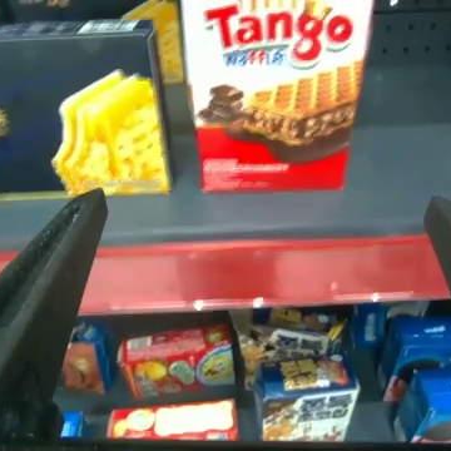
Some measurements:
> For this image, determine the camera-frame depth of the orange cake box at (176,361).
58.3 cm
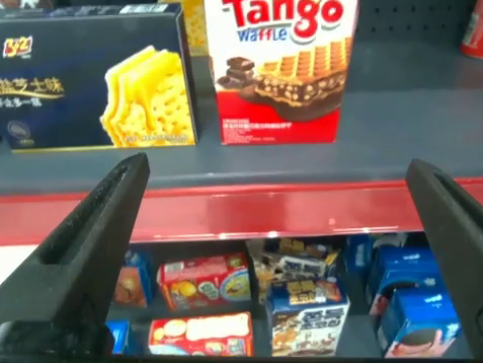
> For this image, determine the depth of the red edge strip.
26.1 cm
